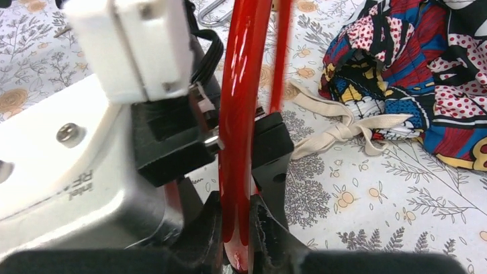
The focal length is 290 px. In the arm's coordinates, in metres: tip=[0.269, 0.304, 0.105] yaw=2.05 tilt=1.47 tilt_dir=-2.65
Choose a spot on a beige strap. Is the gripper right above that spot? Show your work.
Beige strap: at (314, 144)
Going straight down, the gripper lands at: (237, 200)
Error right in the image ≈ 0.064 m
Error up in the image ≈ 0.095 m
Image right, in the arm's axes = (cos(yaw), sin(yaw)) = (cos(2.05), sin(2.05)) = (-0.461, 0.887)
Image up, in the arm's axes = (-sin(yaw), cos(yaw)) = (-0.887, -0.461)
Move = error right * image right + error up * image up = 0.064 * (-0.461, 0.887) + 0.095 * (-0.887, -0.461) = (-0.114, 0.013) m
New position = tip + move = (0.269, 0.304) + (-0.114, 0.013) = (0.155, 0.317) m
Length of the move = sqrt((-0.114)^2 + 0.013^2) = 0.115 m
Lined up (within 0.02 m)? 0.115 >= 0.02, so no
